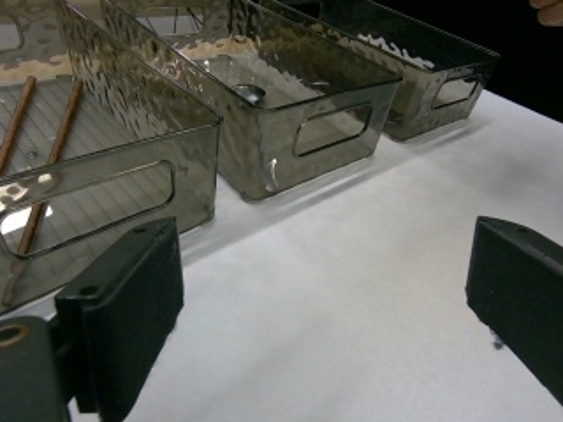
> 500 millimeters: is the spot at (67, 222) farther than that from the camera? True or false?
false
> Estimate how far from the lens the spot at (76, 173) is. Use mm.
174 millimeters
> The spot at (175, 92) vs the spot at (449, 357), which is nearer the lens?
the spot at (449, 357)
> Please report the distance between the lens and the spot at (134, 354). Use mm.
75 millimeters
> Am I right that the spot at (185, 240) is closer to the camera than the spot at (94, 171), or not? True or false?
false
